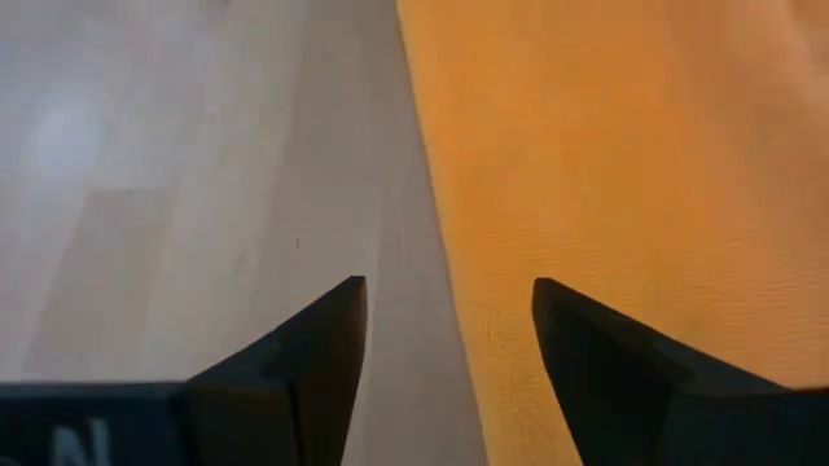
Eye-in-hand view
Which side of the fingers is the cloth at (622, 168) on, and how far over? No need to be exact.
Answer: Right: 7 centimeters
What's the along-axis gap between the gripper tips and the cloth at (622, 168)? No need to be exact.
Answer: 7 centimeters
